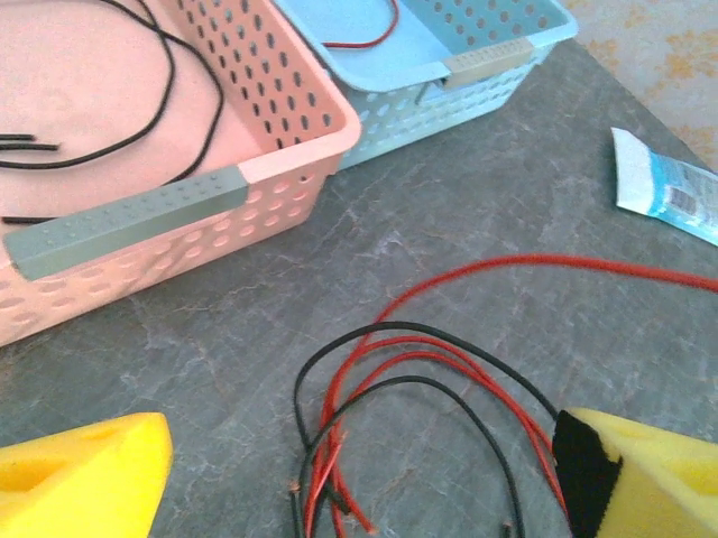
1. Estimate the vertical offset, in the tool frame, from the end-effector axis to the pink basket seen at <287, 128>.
up: 3.6cm
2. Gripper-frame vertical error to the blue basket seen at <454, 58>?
up: 7.2cm
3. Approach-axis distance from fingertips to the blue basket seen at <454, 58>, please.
20.0cm
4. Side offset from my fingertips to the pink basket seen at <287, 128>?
left: 4.1cm
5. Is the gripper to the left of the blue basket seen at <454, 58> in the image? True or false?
true
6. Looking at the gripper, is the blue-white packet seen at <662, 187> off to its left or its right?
right
